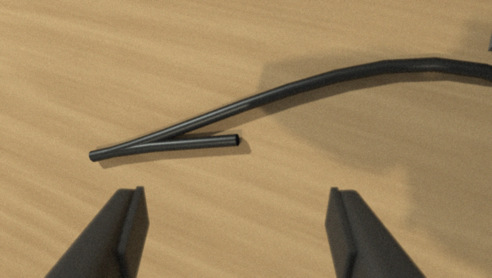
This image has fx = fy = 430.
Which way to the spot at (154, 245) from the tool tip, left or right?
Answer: Left.
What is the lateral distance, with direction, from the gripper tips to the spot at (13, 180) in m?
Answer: 0.093 m left.
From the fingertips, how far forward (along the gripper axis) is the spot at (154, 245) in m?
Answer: About 0.037 m.
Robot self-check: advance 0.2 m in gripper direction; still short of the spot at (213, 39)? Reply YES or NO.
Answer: NO.
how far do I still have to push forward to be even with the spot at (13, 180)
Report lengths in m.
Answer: About 0.069 m.
